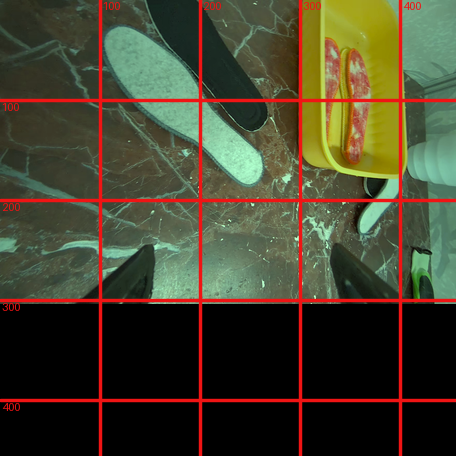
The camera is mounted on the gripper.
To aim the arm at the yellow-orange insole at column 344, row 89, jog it 0.216m right and 0.037m up.
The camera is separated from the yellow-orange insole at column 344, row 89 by 0.371m.
